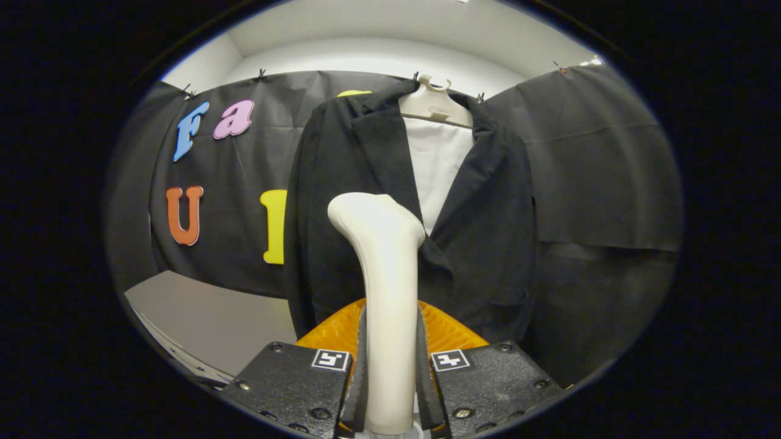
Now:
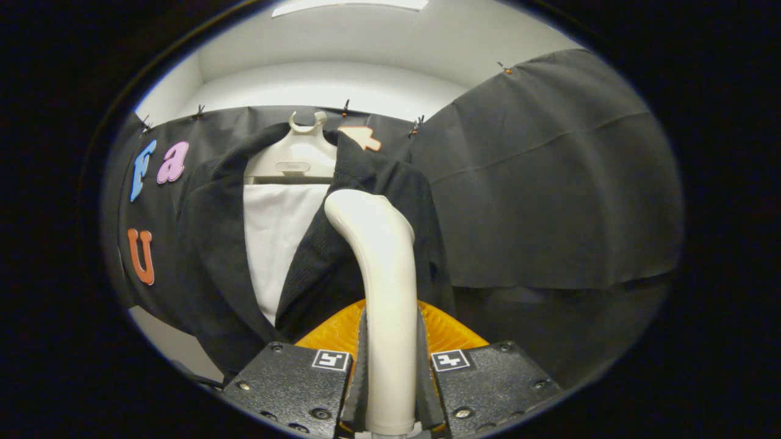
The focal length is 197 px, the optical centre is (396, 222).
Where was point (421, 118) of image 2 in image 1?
[481, 95]
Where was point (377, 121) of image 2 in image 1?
hidden
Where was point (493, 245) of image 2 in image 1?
[552, 206]
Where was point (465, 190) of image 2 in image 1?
[530, 160]
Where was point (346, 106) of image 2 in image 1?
[415, 78]
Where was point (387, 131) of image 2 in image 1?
hidden
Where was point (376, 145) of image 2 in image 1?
hidden
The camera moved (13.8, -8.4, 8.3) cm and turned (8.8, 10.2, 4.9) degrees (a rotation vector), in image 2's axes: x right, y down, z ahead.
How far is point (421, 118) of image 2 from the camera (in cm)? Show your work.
Same point in image 1: (481, 95)
Lens distortion: too large to triangulate
Depth by eye: about 98.1 cm
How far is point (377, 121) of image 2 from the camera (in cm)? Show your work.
Same point in image 1: hidden, so can't triangulate
Depth by eye: about 89.1 cm
